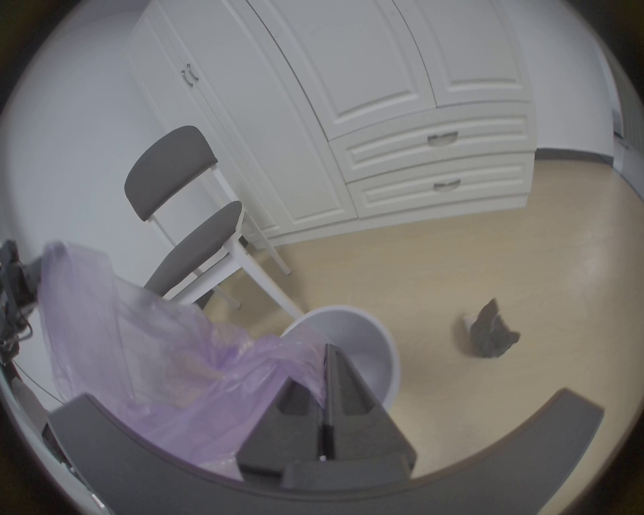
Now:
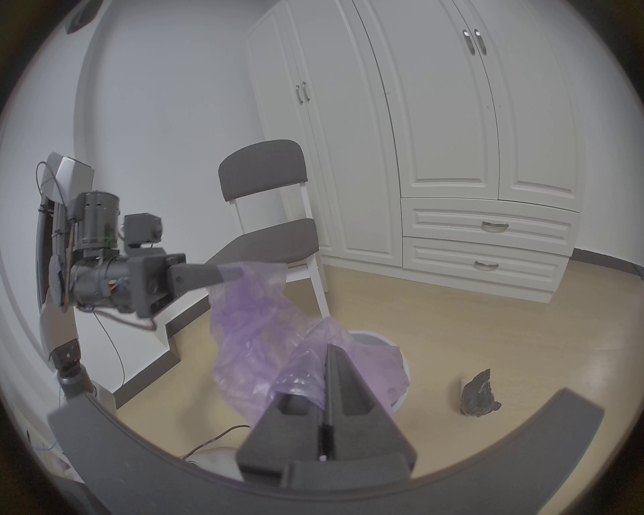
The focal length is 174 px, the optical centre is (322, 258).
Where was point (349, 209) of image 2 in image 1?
[279, 175]
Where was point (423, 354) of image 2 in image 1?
[411, 303]
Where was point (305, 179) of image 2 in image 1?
[214, 160]
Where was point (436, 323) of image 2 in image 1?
[413, 264]
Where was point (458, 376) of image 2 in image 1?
[458, 315]
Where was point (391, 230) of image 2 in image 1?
[331, 181]
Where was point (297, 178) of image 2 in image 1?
[205, 162]
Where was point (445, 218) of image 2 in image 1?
[385, 146]
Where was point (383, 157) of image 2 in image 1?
[294, 104]
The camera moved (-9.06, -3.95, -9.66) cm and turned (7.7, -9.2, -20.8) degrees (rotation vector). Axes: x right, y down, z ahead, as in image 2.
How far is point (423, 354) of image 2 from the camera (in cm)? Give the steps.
In image 1: (411, 303)
Lens distortion: too large to triangulate
Depth ≈ 51.1 cm
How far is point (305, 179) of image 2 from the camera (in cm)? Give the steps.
In image 1: (214, 160)
Lens distortion: too large to triangulate
Depth ≈ 69.6 cm
